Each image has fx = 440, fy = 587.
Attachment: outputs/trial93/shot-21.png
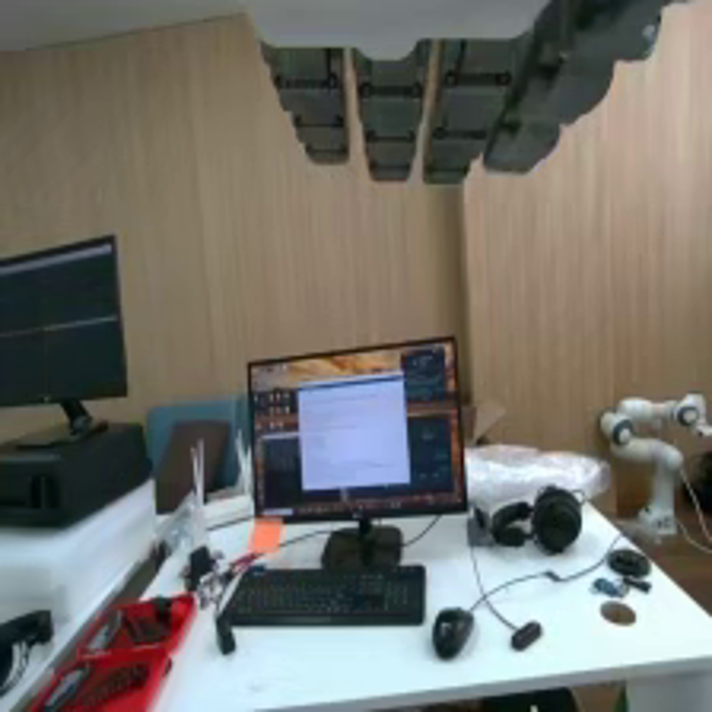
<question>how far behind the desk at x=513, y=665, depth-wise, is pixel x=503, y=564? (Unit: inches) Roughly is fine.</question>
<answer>About 10 inches.</answer>
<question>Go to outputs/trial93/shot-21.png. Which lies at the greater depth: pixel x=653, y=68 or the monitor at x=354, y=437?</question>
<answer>Pixel x=653, y=68.</answer>
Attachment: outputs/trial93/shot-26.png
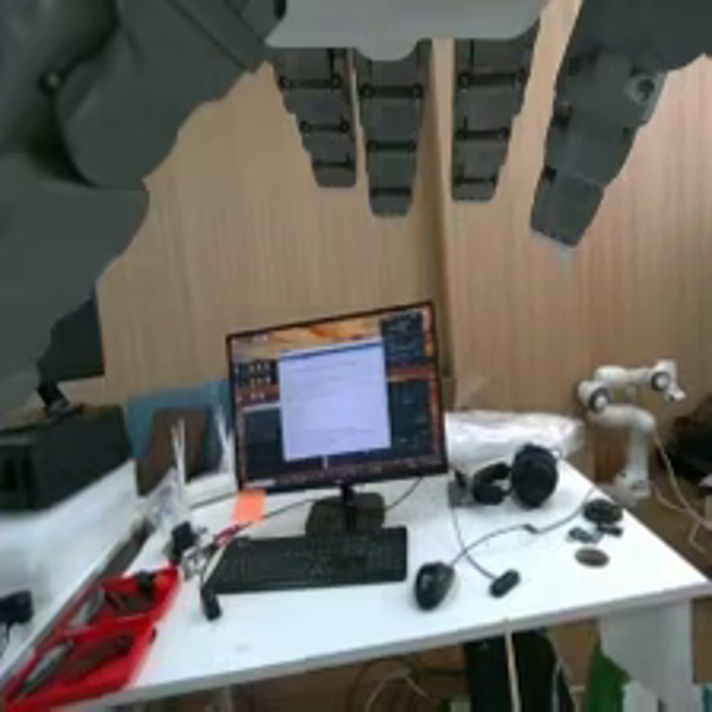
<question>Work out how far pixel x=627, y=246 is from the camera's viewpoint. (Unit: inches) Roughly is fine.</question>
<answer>About 102 inches.</answer>
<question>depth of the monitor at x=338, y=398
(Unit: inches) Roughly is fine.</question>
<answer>About 43 inches.</answer>
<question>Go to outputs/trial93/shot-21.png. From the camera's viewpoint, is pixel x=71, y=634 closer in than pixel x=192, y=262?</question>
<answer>Yes.</answer>
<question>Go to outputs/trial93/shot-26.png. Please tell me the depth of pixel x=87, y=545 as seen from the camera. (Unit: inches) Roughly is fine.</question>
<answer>About 43 inches.</answer>
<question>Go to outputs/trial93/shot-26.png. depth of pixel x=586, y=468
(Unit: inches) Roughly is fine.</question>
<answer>About 104 inches.</answer>
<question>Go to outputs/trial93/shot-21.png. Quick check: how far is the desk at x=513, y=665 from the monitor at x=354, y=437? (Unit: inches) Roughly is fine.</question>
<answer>About 20 inches.</answer>
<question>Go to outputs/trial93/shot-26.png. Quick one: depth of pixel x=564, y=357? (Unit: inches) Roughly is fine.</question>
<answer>About 101 inches.</answer>
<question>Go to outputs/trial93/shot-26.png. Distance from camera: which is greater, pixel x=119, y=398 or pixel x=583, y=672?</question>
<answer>Pixel x=119, y=398.</answer>
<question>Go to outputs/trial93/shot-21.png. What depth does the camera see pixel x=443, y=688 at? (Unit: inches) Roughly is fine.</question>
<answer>About 28 inches.</answer>
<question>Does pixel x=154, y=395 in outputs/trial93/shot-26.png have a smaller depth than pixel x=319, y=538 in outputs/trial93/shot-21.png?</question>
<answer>No.</answer>
